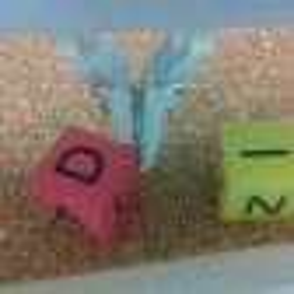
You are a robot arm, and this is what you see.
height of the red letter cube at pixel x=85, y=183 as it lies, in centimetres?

4.3 cm.

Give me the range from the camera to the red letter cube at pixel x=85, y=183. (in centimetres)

14.6 cm.

